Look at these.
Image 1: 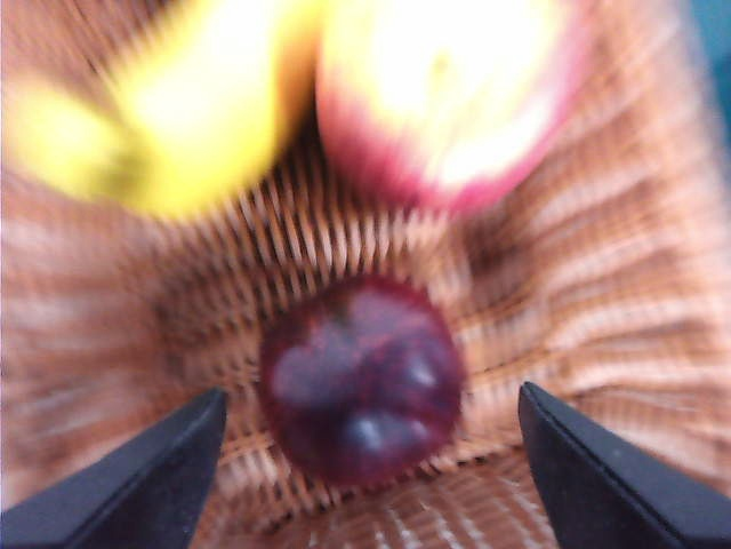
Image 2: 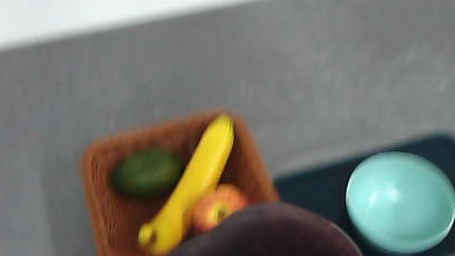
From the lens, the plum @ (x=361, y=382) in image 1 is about 13 cm away.
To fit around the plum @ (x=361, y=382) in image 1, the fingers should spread 6 cm.
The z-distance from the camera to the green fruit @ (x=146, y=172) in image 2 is 57 cm.
